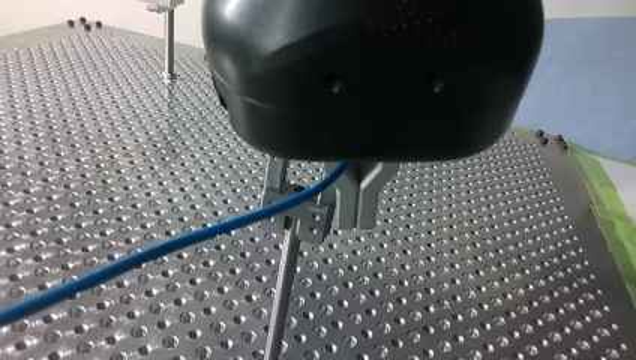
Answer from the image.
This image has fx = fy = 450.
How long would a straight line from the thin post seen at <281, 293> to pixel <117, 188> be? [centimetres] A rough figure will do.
approx. 23 cm
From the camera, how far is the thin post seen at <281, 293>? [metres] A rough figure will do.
approx. 0.22 m
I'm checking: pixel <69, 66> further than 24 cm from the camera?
yes
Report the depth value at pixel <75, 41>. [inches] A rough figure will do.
approx. 27 in
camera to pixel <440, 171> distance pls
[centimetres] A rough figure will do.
approx. 52 cm
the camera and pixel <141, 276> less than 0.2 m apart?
no
